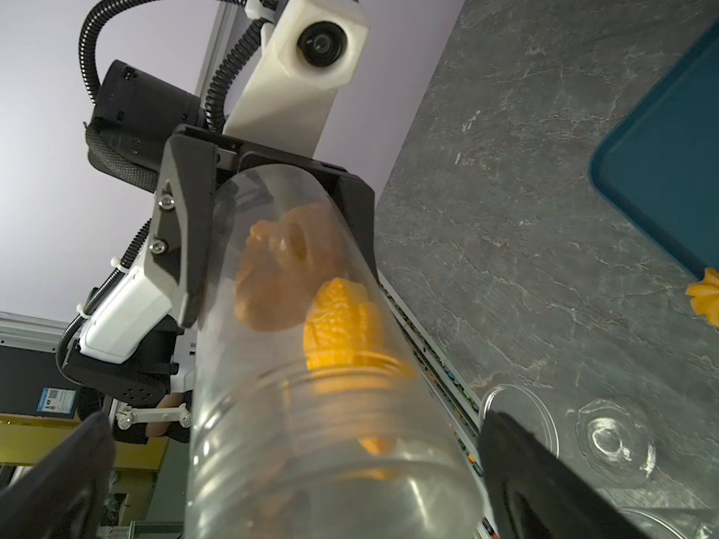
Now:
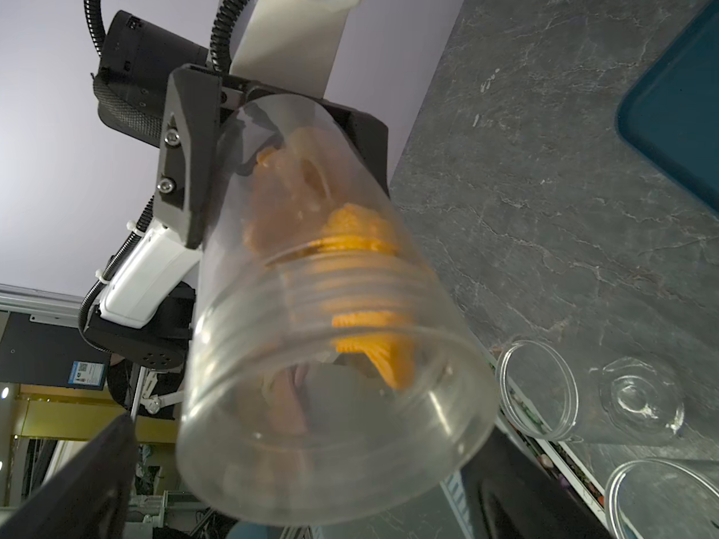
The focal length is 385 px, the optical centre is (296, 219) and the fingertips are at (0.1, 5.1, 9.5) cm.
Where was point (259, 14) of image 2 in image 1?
[254, 83]
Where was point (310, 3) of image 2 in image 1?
[304, 81]
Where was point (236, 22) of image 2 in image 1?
[232, 83]
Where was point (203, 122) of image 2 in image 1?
[199, 192]
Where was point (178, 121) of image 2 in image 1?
[174, 187]
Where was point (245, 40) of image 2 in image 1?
[239, 104]
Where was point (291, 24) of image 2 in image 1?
[285, 95]
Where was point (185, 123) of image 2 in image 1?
[180, 190]
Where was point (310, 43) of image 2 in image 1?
[303, 111]
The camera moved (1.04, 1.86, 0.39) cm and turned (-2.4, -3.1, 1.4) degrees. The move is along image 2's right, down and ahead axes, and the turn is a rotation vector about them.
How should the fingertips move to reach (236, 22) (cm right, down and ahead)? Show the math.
Same point in image 1: (232, 83)
Lens distortion: small, but non-square pixels can throw off triangulation
Depth by eye ~ 19.7 cm
Right of the camera ~ -3.1 cm
Down from the camera ~ -9.4 cm
Offset = (right, down, depth) - fingertips = (-3.1, -9.4, 19.7) - (0.1, 5.1, 9.5) = (-3.2, -14.5, 10.2) cm
Is that point where the fingertips would close? no
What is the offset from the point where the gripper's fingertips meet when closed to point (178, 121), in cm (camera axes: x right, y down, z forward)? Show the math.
Same point in image 1: (174, 187)
Lens distortion: small, but non-square pixels can throw off triangulation
Depth by eye ~ 15.0 cm
Right of the camera ~ -4.6 cm
Down from the camera ~ -3.5 cm
Offset = (right, down, depth) - fingertips = (-4.6, -3.5, 15.0) - (0.1, 5.1, 9.5) = (-4.7, -8.6, 5.5) cm
Is that point where the fingertips would close? no
